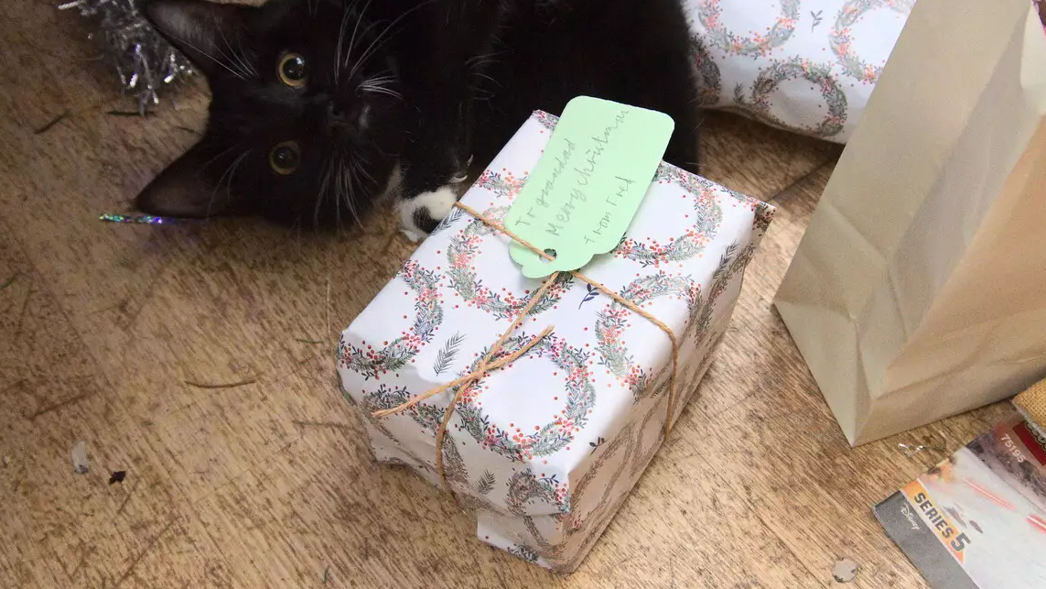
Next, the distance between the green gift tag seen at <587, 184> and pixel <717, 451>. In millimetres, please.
Somewhere around 177 mm.
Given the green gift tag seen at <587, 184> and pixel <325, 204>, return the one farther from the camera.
Pixel <325, 204> is more distant.
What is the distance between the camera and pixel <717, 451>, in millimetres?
611 mm, roughly.
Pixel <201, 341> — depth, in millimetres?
It's roughly 653 mm from the lens.
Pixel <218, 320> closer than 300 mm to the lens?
No
